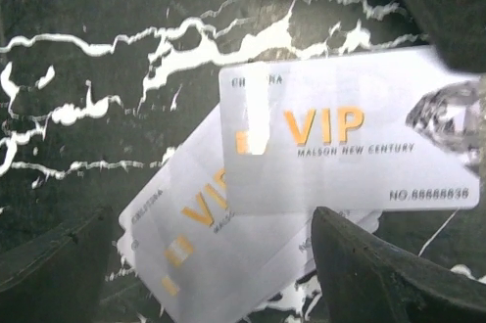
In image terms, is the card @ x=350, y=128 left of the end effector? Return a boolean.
False
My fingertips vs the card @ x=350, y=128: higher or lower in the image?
Lower
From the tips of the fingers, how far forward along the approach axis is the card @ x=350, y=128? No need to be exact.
2cm
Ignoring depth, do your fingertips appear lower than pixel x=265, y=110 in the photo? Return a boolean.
True
